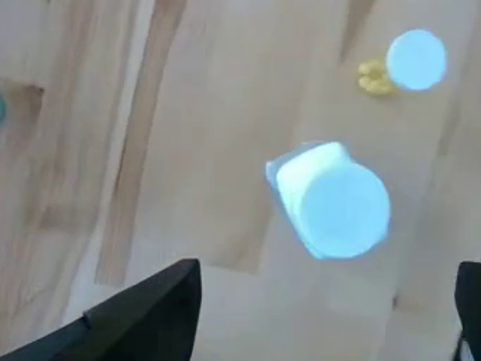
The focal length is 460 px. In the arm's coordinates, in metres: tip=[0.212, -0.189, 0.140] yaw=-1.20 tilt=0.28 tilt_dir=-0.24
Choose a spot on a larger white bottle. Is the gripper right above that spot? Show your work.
Larger white bottle: at (327, 200)
Going straight down, the gripper lands at: (271, 205)
Offset right in the image: about 0.012 m
Offset up in the image: about 0.012 m
Image right, in the arm's axes = (cos(yaw), sin(yaw)) = (cos(-1.20), sin(-1.20)) = (0.362, -0.932)
Image up, in the arm's axes = (-sin(yaw), cos(yaw)) = (0.932, 0.362)
Move = offset right * image right + offset up * image up = 0.012 * (0.362, -0.932) + 0.012 * (0.932, 0.362) = (0.016, -0.007) m
Target = tip + move = (0.212, -0.189) + (0.016, -0.007) = (0.228, -0.196) m
Distance to move = sqrt(0.016^2 + (-0.007)^2) = 0.017 m
Lined up (within 0.02 m)? 0.017 < 0.02, so yes
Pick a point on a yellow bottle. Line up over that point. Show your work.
Yellow bottle: at (404, 65)
Going straight down, the gripper lands at: (271, 205)
Offset right in the image: about 0.051 m
Offset up in the image: about 0.067 m
Image right, in the arm's axes = (cos(yaw), sin(yaw)) = (cos(-1.20), sin(-1.20)) = (0.362, -0.932)
Image up, in the arm's axes = (-sin(yaw), cos(yaw)) = (0.932, 0.362)
Move = offset right * image right + offset up * image up = 0.051 * (0.362, -0.932) + 0.067 * (0.932, 0.362) = (0.081, -0.023) m
Target = tip + move = (0.212, -0.189) + (0.081, -0.023) = (0.293, -0.212) m
Distance to move = sqrt(0.081^2 + (-0.023)^2) = 0.084 m
Lined up before moving (within 0.02 m)? 0.084 >= 0.02, so no
